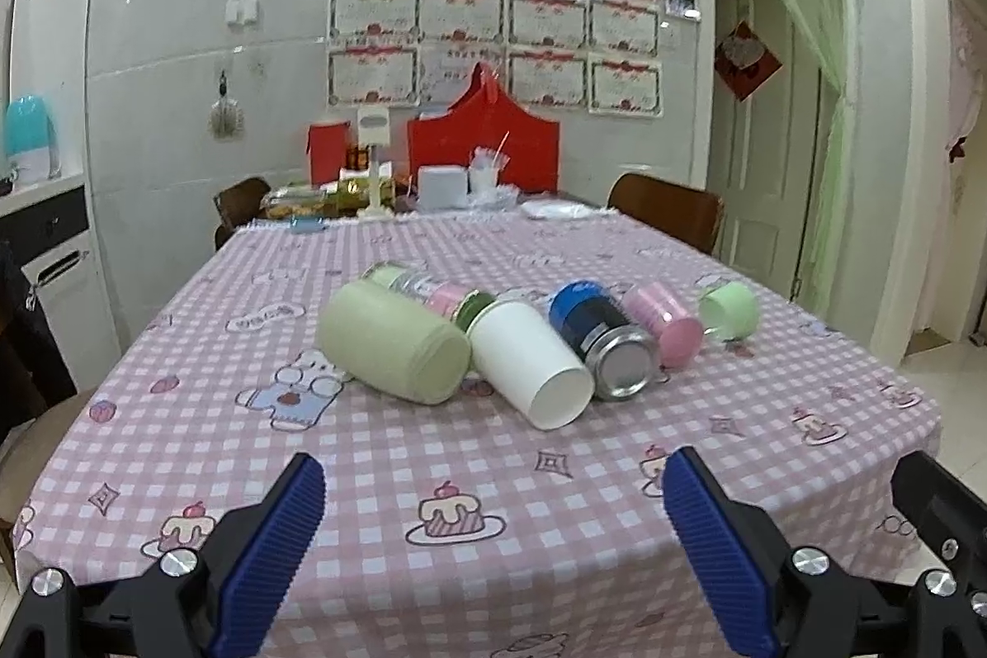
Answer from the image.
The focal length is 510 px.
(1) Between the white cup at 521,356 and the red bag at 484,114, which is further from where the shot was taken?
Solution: the red bag
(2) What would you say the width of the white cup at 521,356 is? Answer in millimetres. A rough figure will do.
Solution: 58 mm
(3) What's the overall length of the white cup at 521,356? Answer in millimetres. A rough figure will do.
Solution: 106 mm
